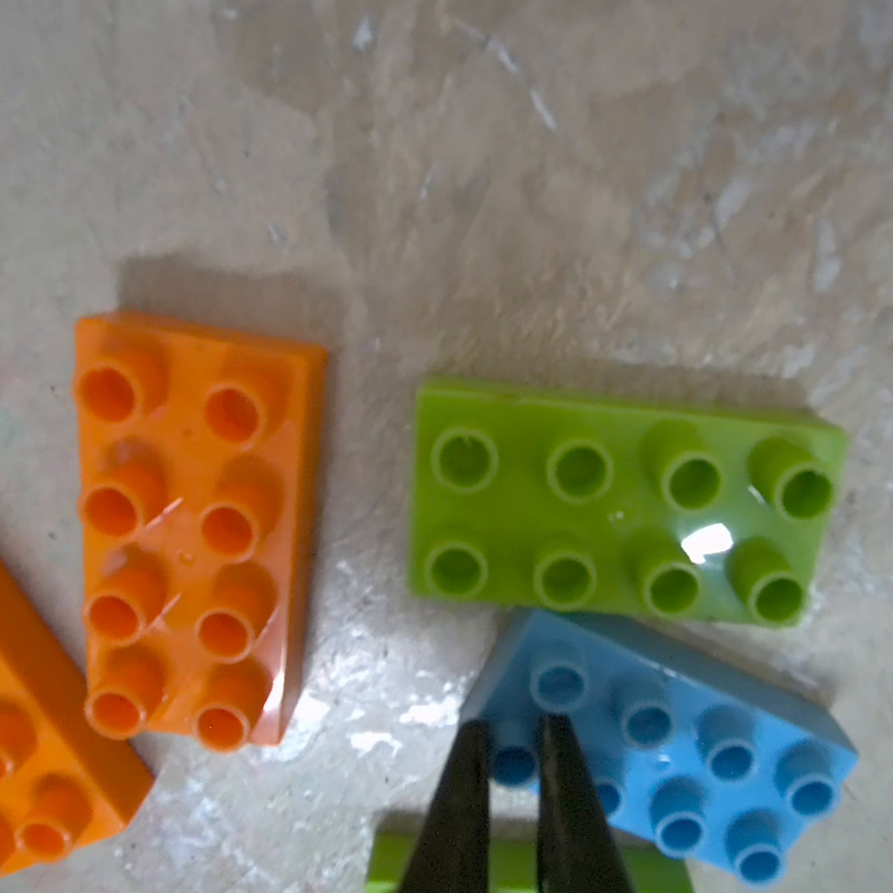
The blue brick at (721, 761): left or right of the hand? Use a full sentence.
Relative to the end effector, the blue brick falls on the right.
